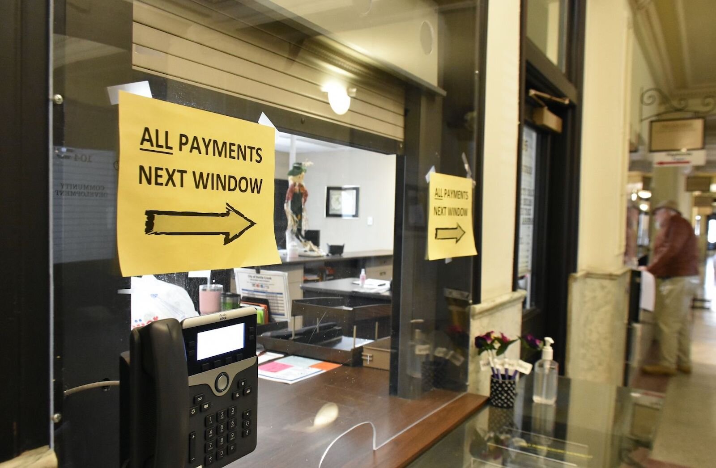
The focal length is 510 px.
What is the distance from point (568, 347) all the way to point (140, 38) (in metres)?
3.06

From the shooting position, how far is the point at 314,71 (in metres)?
0.97

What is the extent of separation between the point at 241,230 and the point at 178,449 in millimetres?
302

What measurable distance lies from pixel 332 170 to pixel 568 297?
8.21 feet

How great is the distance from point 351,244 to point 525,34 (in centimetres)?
129

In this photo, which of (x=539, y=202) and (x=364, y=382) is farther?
(x=539, y=202)

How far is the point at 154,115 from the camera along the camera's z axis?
619mm

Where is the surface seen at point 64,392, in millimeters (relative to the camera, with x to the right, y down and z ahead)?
(-335, 182, 584)

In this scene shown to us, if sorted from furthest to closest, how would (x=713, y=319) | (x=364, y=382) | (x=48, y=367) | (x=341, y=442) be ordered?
1. (x=713, y=319)
2. (x=364, y=382)
3. (x=341, y=442)
4. (x=48, y=367)

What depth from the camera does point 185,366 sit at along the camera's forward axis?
584 millimetres

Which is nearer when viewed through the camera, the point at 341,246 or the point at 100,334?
the point at 100,334

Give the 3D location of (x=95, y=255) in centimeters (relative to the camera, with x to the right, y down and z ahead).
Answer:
(-31, 2, 60)

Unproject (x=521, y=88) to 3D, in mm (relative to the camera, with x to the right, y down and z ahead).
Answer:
(618, -553, 1938)

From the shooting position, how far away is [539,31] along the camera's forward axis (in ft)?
8.53

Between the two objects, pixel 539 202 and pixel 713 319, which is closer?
pixel 539 202

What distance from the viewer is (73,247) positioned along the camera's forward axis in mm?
579

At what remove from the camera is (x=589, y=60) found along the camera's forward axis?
3.36 metres

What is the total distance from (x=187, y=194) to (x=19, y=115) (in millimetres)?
198

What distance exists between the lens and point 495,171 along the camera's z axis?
1.77 meters

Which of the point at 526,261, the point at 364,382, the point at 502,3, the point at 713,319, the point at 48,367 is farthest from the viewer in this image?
the point at 713,319

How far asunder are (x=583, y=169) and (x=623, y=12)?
3.54ft

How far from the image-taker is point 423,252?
4.66ft

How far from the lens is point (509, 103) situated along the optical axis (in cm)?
186
